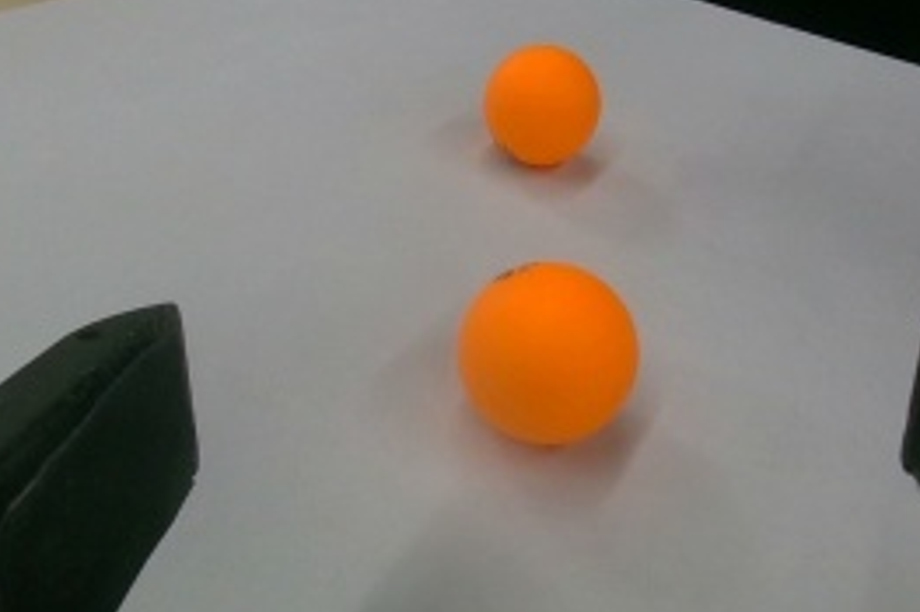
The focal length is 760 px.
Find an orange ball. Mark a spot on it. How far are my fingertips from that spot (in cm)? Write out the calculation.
Where the fingertips would meet: pixel (537, 333), depth ≈ 11.4 cm
Orange ball: pixel (547, 344), depth ≈ 15.4 cm
Forward = object depth − fingertip depth = 15.4 − 11.4 = 4.0 cm
Right of the fingertips ≈ 0.5 cm
Down from the fingertips ≈ 0.5 cm
Distance = √(forward² + right² + down²) = √(4.0² + 0.5² + 0.5²) = 4.1 cm
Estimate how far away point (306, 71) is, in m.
0.309
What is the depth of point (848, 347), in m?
0.212
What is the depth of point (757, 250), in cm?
24.3
